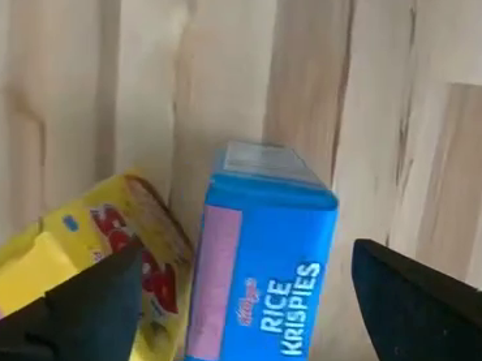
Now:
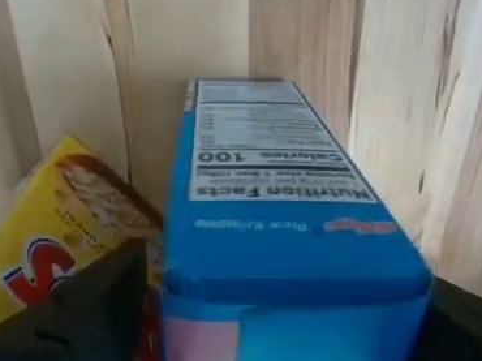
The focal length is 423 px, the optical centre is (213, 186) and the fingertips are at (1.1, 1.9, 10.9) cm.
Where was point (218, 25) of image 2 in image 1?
[245, 105]
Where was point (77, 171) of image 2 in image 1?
[137, 184]
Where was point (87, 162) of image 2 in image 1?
[144, 183]
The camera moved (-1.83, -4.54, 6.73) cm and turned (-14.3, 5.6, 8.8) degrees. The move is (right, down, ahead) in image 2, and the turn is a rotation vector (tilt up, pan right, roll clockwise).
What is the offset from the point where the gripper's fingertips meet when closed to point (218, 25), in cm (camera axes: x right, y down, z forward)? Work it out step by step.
Same point in image 1: (245, 105)
Lens distortion: small
Corrected for the turn = (245, 105) rotated by (14.3, -5.6, -8.8) degrees = (182, -13)
Disparity in y = -13 - 25 = -38 px
Pixels from centre = -13 - 186 = -199 px
Depth = (focal length × move down - pixels from centre × move ahead) / disparity = (423 × (-4.54) - (-199) × 6.73) / (-38) = (-1920.42 - (-1339.27)) / (-38) = -581.15 / (-38) = 15.3 cm
Right of the camera = (x - centre x) × depth / focal length = (218 - 213) × 15.3 / 423 = 0.2 cm
Down from the camera = (y - centre y) × depth / focal length = (25 - 186) × 15.3 / 423 = -5.8 cm
Offset = (right, down, depth) - fingertips = (0.2, -5.8, 15.3) - (1.1, 1.9, 10.9) = (-0.9, -7.7, 4.4) cm
Between the fingers? no
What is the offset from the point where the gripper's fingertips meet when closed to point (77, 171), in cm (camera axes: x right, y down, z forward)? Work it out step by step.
Same point in image 1: (137, 184)
Lens distortion: small
Corrected for the turn = (137, 184) rotated by (14.3, -5.6, -8.8) degrees = (83, 91)
Disparity in y = 91 - 171 = -80 px
Pixels from centre = 91 - 186 = -95 px
Depth = (focal length × move down - pixels from centre × move ahead) / disparity = (423 × (-4.54) - (-95) × 6.73) / (-80) = (-1920.42 - (-639.35)) / (-80) = -1281.07 / (-80) = 16.0 cm
Right of the camera = (x - centre x) × depth / focal length = (77 - 213) × 16.0 / 423 = -5.1 cm
Down from the camera = (y - centre y) × depth / focal length = (171 - 186) × 16.0 / 423 = -0.6 cm
Offset = (right, down, depth) - fingertips = (-5.1, -0.6, 16.0) - (1.1, 1.9, 10.9) = (-6.2, -2.5, 5.1) cm
Between the fingers? no
